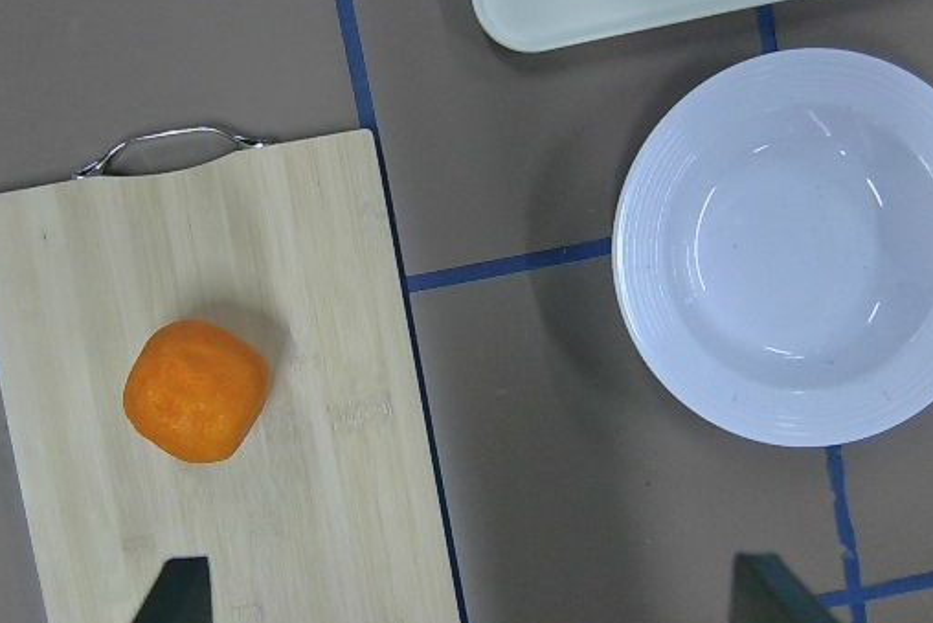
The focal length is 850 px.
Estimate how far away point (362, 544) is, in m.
0.509
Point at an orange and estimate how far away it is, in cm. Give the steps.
Pixel: (199, 383)
Endpoints: (161, 448), (230, 333)
Size in the image = sqrt((230 - 161)^2 + (448 - 333)^2) = 134 px
Actual size ≈ 6.9 cm
Distance = focal length * actual size / size in the image = 850 * 6.9 / 134 = 43.8 cm
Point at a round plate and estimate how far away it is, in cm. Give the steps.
Pixel: (799, 223)
Endpoints: (797, 50), (797, 445)
Size in the image = 445 - 50 = 395 px
Actual size ≈ 22.1 cm
Distance = focal length * actual size / size in the image = 850 * 22.1 / 395 = 47.6 cm
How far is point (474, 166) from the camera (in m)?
0.504
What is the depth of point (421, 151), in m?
0.503
